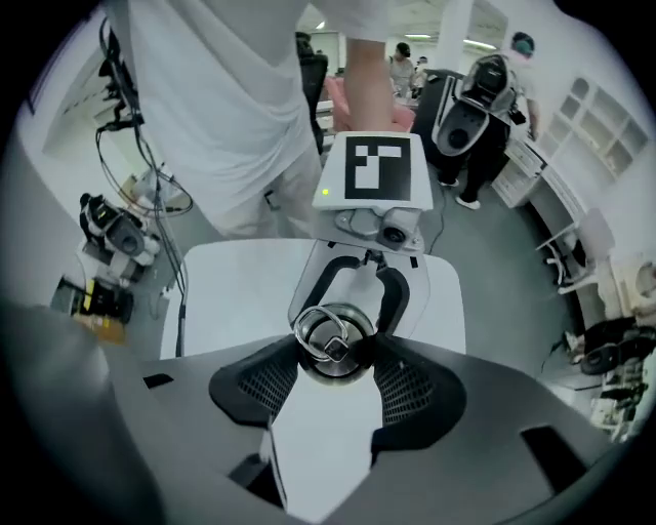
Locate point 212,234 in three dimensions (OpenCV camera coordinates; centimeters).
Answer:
(-107.6, -24.1, 113.9)

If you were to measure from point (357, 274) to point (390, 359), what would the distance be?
18.4 centimetres

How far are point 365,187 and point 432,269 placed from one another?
213 millimetres

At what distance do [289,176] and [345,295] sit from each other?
360mm

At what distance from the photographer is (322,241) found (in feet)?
0.46

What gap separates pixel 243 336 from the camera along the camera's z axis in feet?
0.74

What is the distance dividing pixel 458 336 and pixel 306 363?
0.25 metres

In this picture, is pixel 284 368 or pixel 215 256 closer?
pixel 284 368

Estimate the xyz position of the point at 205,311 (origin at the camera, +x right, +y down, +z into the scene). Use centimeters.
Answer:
(-25.8, 9.9, 24.7)

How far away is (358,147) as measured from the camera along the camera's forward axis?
3.90 inches

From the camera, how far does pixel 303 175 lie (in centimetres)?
40.7

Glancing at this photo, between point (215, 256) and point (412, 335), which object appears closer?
point (412, 335)

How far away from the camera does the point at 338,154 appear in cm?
10.3

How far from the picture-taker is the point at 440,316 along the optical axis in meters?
0.21

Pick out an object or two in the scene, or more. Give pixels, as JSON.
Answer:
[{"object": "lid", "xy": [330, 339]}]

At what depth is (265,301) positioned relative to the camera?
0.25 meters

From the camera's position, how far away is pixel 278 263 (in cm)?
27.2

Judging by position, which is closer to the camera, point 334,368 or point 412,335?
point 334,368
